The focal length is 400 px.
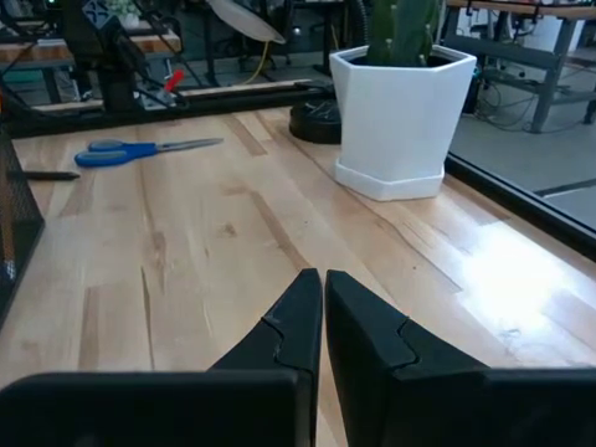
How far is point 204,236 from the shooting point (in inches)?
14.77

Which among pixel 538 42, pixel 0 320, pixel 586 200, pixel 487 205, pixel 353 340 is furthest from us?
pixel 538 42

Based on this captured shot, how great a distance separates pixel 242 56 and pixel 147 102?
3216mm

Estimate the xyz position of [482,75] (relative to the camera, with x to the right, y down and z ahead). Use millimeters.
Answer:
(1454, -1173, 3188)

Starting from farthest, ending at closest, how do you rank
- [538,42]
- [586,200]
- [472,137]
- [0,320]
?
[538,42] → [472,137] → [586,200] → [0,320]

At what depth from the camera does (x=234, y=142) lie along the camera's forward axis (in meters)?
0.580

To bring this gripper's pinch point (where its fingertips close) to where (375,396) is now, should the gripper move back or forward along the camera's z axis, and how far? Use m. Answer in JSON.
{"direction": "back", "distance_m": 0.046}

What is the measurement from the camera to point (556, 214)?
0.372 meters

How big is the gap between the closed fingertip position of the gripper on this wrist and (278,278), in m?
0.217

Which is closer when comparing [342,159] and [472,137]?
[342,159]

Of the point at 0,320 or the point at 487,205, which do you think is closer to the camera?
the point at 0,320

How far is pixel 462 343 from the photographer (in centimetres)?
26.5

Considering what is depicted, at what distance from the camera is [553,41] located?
308.4 cm

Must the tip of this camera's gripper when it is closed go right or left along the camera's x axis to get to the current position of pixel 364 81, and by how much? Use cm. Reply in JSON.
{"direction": "right", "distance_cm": 5.2}

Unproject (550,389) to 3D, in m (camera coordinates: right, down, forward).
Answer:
(0.022, 0.015, 0.036)

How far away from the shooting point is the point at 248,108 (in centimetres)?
71.5

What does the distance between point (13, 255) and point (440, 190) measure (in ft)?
1.354

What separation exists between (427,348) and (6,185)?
0.371m

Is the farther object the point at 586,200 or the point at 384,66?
the point at 586,200

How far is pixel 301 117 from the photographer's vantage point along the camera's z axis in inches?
23.25

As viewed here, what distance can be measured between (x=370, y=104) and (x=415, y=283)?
17.5 centimetres

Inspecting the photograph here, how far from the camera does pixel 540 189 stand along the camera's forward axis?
197.5 cm

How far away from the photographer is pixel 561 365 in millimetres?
249

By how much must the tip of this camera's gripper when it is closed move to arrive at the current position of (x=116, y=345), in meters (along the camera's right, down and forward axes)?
(-0.129, 0.063, 0.154)

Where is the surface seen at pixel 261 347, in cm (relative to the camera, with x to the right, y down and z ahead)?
(-0.6, 2.0, 6.5)

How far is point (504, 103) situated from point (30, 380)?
3632 mm

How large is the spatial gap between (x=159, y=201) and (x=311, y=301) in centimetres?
38.3
